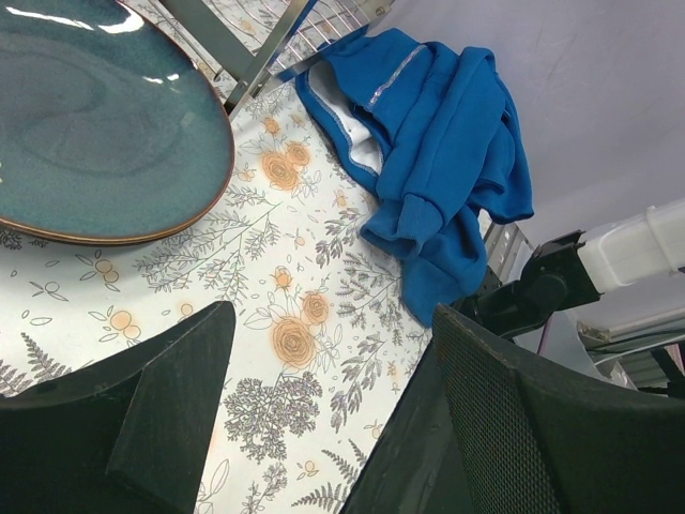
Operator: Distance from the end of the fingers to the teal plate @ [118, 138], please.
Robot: Around 0.227 metres.
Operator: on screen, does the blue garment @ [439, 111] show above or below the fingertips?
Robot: Above.
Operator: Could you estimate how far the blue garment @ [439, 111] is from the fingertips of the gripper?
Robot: Around 0.443 metres.
